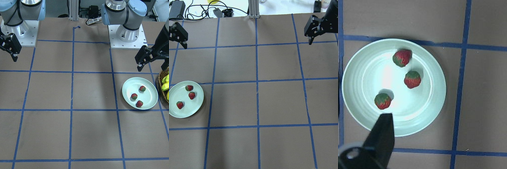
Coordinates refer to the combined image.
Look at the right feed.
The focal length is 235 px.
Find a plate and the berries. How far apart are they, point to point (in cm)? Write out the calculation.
Plate: at (362, 83), depth ≈ 46.1 cm
Berries: at (412, 79), depth ≈ 43.9 cm
Gap across the image ≈ 10.1 cm
Depth gap = 46.1 - 43.9 = 2.2 cm
Straight-line distance = √(gap across the image² + depth gap²) = √(10.1² + 2.2²) = 10.3 cm
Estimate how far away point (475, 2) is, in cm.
44.8
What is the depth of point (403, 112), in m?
0.479
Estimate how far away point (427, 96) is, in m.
0.472
